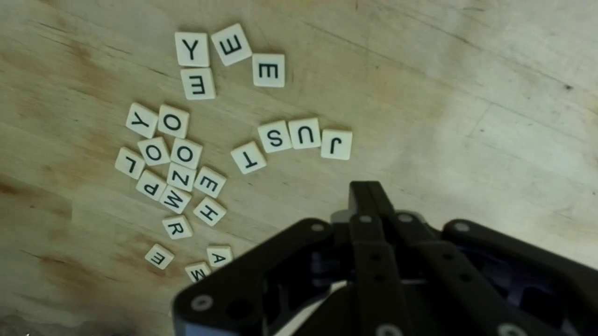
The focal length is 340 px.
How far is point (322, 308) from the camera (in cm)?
8.7
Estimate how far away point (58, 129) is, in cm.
24.2
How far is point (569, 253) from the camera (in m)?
0.235
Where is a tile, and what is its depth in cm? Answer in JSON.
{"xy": [229, 40], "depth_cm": 19.5}
